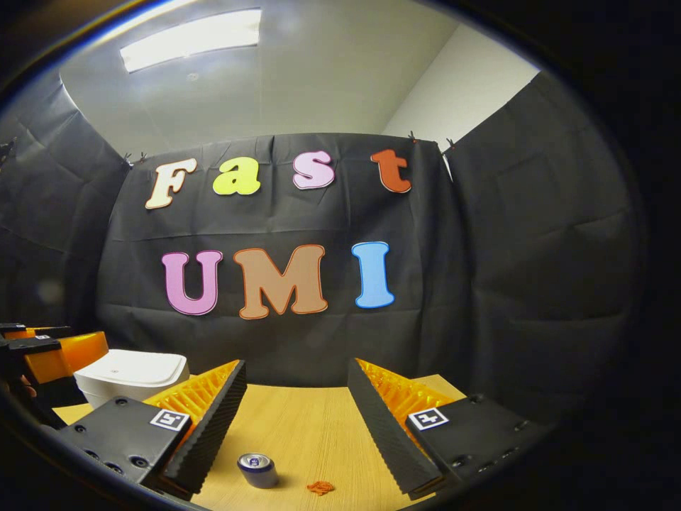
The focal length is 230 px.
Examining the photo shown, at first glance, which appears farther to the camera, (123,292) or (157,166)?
(157,166)

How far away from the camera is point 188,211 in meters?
0.917

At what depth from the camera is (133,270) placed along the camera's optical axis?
2.547ft

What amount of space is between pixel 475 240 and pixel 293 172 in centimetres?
96.1

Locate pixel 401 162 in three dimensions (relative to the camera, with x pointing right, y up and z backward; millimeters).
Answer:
(358, 582, -1182)

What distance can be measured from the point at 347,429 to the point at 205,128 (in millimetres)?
2937

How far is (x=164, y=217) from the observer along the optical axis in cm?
88.4

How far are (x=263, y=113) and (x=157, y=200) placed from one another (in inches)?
65.36

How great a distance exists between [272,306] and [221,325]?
0.235 meters

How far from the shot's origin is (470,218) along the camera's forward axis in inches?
41.48

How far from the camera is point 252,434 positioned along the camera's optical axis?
0.413 m

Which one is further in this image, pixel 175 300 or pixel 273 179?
pixel 273 179

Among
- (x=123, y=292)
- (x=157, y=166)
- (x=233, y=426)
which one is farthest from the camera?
(x=157, y=166)

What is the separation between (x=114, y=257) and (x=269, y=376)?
3.421 ft

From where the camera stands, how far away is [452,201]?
1.117m

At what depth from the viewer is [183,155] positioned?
1.015m

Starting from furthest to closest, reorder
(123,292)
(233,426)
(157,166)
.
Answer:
(157,166), (123,292), (233,426)

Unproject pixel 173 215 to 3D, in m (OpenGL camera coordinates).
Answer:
(-0.781, 0.247, -0.896)

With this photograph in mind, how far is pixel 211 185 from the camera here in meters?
0.974

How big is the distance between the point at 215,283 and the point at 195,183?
2.015ft

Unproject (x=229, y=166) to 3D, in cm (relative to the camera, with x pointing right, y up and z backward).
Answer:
(-53.5, 53.8, -101.9)

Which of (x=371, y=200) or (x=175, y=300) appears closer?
(x=175, y=300)

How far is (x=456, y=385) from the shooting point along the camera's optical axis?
85.1 centimetres
